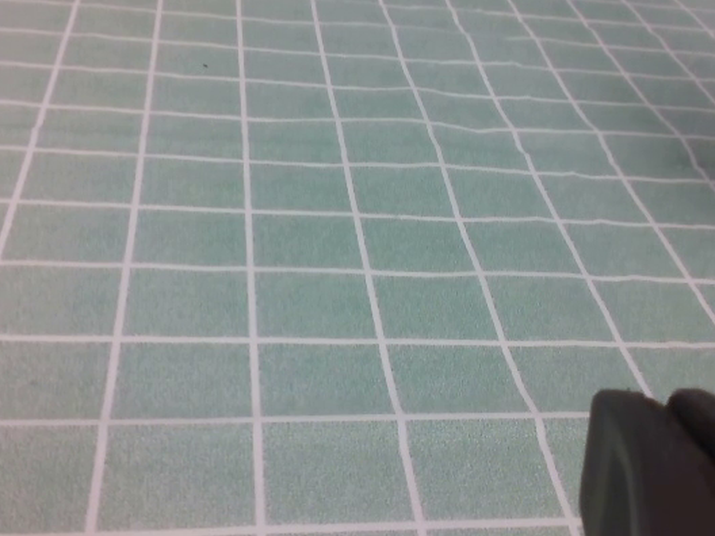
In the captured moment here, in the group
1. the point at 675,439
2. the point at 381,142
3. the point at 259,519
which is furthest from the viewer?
the point at 381,142

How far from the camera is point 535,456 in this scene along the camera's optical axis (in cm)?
25.7

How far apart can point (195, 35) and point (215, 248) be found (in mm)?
179

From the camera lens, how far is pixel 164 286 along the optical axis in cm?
29.3

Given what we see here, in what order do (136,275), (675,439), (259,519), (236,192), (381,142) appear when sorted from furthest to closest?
(381,142), (236,192), (136,275), (259,519), (675,439)

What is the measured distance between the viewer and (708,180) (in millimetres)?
401

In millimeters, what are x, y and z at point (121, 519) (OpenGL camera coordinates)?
(-64, -68, -222)

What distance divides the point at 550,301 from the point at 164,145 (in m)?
0.178

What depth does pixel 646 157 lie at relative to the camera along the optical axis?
1.343 ft

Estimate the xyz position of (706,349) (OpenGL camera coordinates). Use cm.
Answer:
(12.9, -3.0, -30.7)

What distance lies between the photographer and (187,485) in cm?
23.3

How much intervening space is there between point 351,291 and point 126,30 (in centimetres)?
22.4

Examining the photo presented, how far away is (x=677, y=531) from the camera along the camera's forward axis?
0.251ft

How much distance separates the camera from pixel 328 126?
0.392 metres

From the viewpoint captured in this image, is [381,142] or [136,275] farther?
[381,142]

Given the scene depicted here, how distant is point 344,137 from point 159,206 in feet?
0.332

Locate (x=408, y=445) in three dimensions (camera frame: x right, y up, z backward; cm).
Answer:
(1.6, -5.5, -25.3)

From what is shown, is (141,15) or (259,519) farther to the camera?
(141,15)

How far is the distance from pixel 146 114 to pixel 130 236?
9.0 cm

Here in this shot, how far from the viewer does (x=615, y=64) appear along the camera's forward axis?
488 mm

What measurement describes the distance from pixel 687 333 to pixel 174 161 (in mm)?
219

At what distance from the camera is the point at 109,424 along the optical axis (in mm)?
244

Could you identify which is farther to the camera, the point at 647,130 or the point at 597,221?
the point at 647,130
